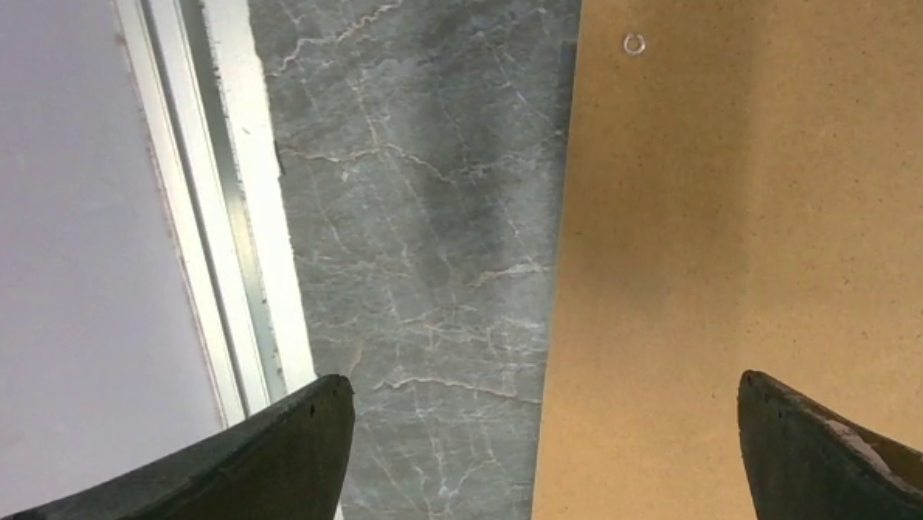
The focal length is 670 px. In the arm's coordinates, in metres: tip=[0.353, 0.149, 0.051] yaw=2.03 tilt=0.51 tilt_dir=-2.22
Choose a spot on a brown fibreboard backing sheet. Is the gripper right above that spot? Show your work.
Brown fibreboard backing sheet: pixel (880, 197)
Where the gripper would land: (577, 312)
Offset right in the picture ≈ 0.070 m
Offset up in the picture ≈ 0.037 m
Picture right, in the arm's axes = (cos(yaw), sin(yaw)) = (cos(2.03), sin(2.03)) = (-0.443, 0.896)
Picture up, in the arm's axes = (-sin(yaw), cos(yaw)) = (-0.896, -0.443)
Move = offset right × picture right + offset up × picture up = 0.070 × (-0.443, 0.896) + 0.037 × (-0.896, -0.443) = (-0.064, 0.046) m
Goal = tip + move = (0.353, 0.149) + (-0.064, 0.046) = (0.289, 0.195) m
Length of the move = √((-0.064)² + 0.046²) = 0.079 m
Lined up (within 0.02 m)? 0.079 ≥ 0.02, so no
